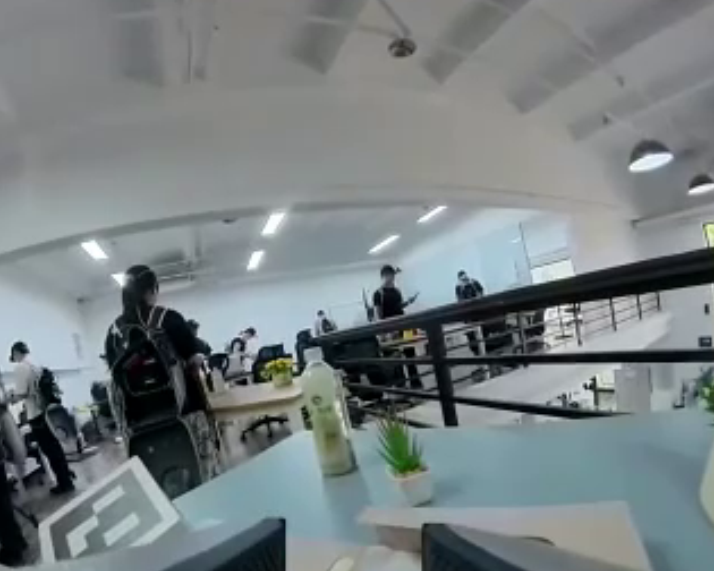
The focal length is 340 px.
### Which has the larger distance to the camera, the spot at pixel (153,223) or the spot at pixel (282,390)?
The spot at pixel (153,223).

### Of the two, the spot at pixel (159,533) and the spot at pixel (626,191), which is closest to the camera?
The spot at pixel (159,533).

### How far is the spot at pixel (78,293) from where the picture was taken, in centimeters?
488 cm.

